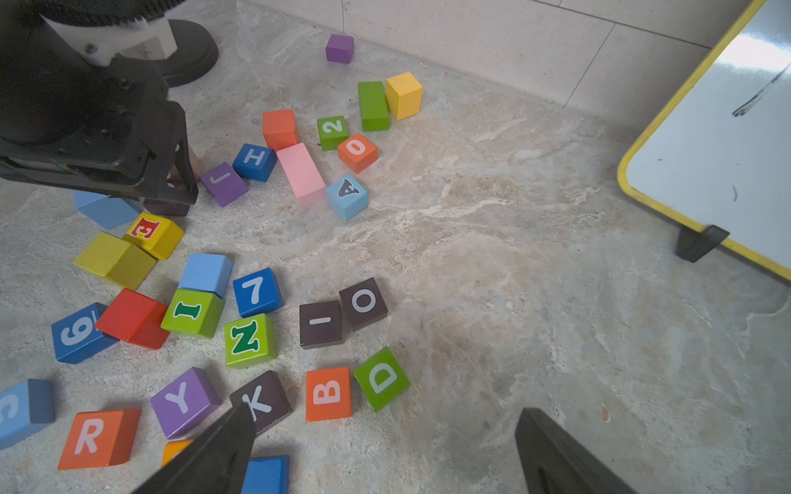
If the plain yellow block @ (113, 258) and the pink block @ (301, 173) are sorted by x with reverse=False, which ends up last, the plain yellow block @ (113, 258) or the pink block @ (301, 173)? the pink block
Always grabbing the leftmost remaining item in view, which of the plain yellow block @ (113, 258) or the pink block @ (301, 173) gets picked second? the pink block
